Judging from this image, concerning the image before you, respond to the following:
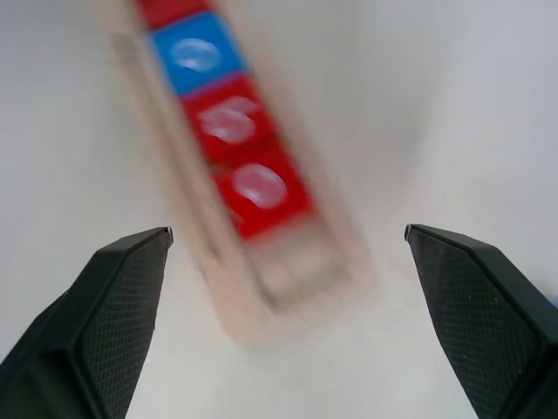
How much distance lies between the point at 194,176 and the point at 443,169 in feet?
0.386

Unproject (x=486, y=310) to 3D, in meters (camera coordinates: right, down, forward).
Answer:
(0.042, 0.020, 0.066)

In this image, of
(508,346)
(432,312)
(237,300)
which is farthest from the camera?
(237,300)

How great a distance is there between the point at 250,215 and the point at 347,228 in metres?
0.042

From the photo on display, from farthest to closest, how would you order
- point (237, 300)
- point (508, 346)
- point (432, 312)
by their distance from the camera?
point (237, 300) > point (432, 312) > point (508, 346)

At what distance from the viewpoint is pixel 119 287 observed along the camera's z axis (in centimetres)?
6.8

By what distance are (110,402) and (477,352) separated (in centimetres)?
7.3

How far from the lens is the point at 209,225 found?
140 mm

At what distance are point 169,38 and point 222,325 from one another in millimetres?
132

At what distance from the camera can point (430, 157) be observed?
0.167 meters

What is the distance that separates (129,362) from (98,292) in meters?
0.020

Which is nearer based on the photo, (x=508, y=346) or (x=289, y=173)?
(x=508, y=346)

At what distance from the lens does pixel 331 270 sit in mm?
147

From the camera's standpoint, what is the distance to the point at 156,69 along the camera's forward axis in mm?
154

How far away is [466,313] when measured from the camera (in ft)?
0.239

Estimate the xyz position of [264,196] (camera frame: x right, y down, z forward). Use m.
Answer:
(-0.004, -0.005, 0.146)

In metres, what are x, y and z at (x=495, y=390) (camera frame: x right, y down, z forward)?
(0.042, 0.034, 0.064)

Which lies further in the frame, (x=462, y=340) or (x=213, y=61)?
(x=213, y=61)

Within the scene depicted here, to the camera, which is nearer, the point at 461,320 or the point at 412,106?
the point at 461,320

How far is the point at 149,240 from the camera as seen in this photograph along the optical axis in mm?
88

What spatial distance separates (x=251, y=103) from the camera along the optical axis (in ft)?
0.503

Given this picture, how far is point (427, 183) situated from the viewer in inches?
6.42

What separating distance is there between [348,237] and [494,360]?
0.087m
